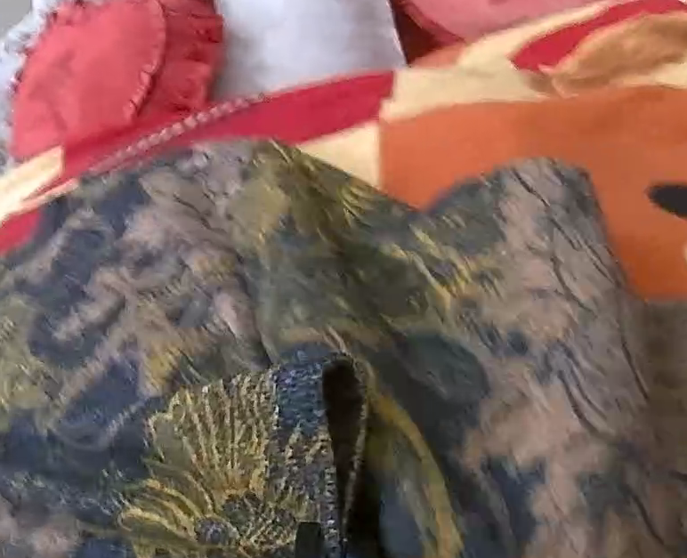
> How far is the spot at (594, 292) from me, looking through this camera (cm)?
12.0cm
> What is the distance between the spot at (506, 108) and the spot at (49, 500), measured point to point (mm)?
246mm
